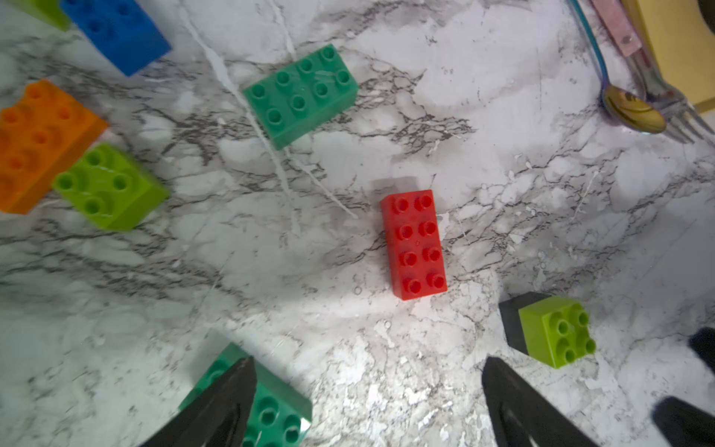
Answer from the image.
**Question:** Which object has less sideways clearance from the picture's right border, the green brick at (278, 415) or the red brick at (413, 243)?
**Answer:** The red brick.

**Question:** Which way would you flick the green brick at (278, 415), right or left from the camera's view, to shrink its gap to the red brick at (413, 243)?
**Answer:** Right.

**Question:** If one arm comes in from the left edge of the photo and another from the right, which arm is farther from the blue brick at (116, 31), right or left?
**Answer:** Right.

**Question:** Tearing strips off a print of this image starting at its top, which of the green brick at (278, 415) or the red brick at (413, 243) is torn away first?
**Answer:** The red brick.

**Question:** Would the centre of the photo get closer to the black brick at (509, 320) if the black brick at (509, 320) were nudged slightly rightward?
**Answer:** No.

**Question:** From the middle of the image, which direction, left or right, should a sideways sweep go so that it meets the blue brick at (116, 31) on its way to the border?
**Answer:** Left.

